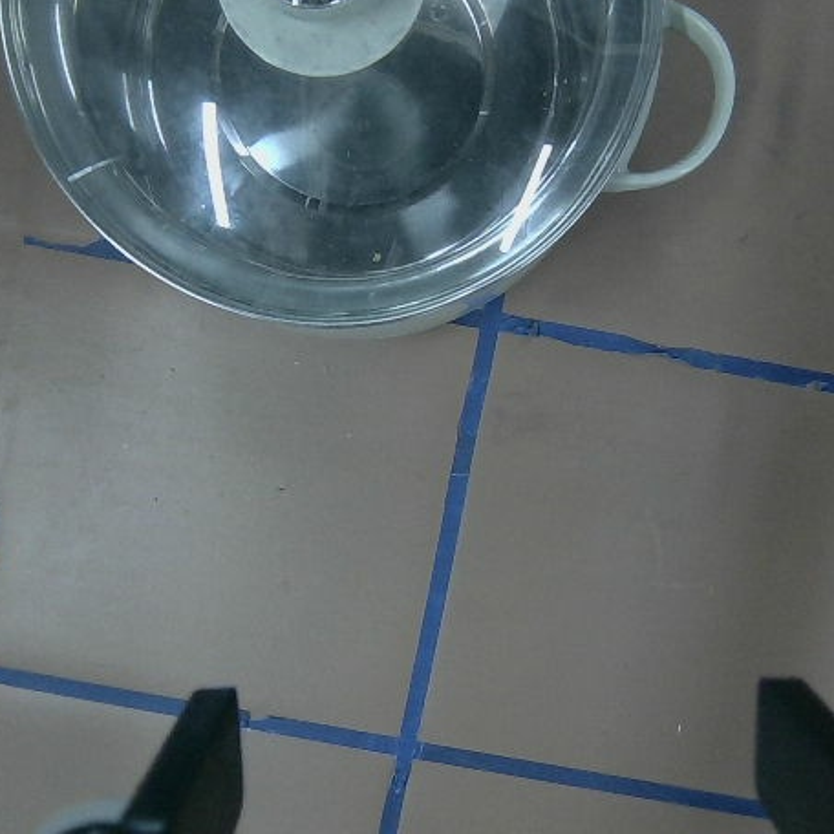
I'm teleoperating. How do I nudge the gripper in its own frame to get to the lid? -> 0.066 m left; 0.152 m up; 0.267 m forward
